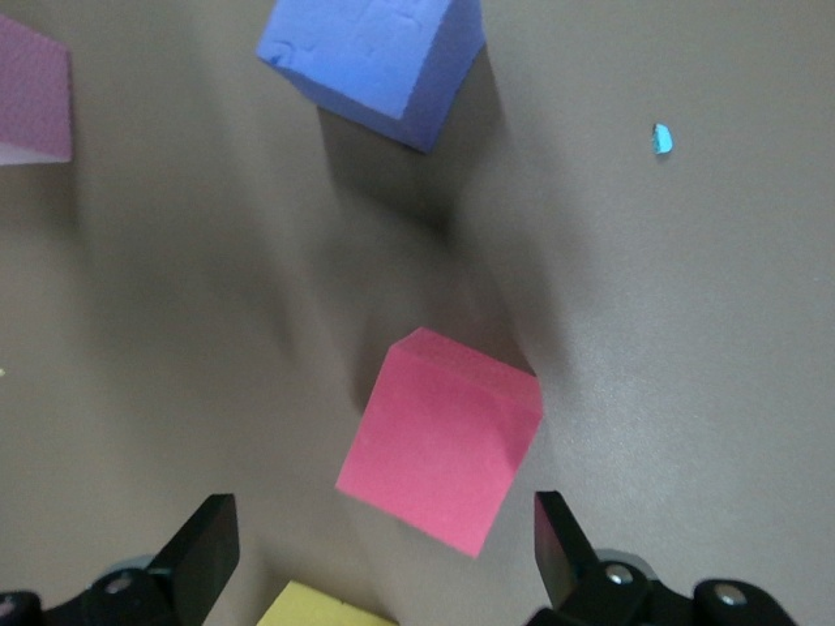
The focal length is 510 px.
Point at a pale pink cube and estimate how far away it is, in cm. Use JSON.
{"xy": [35, 136], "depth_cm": 24.9}
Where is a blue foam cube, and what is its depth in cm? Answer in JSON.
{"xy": [384, 64], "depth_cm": 17.5}
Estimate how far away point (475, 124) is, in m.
0.228
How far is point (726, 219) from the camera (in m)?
0.211
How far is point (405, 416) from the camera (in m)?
0.182
